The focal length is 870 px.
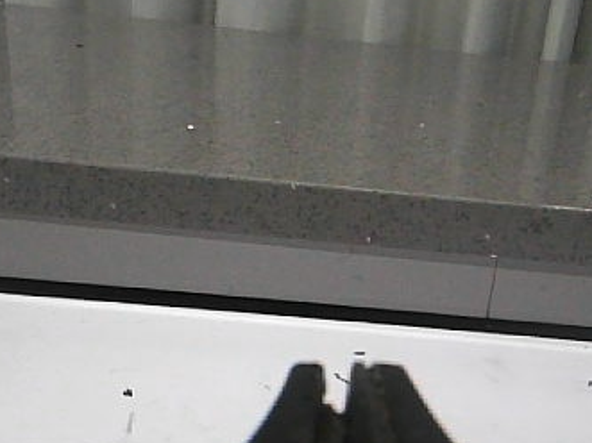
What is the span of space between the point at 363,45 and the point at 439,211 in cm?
56.5

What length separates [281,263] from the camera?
59.6 centimetres

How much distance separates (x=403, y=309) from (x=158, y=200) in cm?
18.3

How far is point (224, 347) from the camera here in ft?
1.813

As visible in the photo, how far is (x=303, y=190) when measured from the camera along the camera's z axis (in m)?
0.570

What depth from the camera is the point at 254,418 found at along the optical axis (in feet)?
1.575

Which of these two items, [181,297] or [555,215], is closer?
[555,215]

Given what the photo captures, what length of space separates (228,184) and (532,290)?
0.219 meters

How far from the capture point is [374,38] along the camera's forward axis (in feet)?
3.598

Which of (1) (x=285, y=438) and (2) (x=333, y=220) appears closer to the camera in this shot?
(1) (x=285, y=438)

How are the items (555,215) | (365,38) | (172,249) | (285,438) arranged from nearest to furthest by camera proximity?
(285,438)
(555,215)
(172,249)
(365,38)

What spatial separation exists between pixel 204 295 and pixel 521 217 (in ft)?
0.729

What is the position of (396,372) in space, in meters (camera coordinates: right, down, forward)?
(0.014, 0.020, 0.117)

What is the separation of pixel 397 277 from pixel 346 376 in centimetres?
9.5

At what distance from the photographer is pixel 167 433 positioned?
462 millimetres

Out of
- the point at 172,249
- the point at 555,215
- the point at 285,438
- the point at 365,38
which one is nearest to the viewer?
the point at 285,438

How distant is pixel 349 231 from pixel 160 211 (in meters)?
0.125

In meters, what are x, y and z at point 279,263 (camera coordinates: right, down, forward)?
(-0.011, 0.029, 0.596)

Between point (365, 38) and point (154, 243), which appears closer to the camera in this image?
point (154, 243)

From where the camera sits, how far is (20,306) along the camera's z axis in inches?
23.07

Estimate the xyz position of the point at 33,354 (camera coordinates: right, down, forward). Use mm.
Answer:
(-154, 78, 530)

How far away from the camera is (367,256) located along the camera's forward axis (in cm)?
59.0

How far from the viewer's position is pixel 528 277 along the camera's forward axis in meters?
0.590
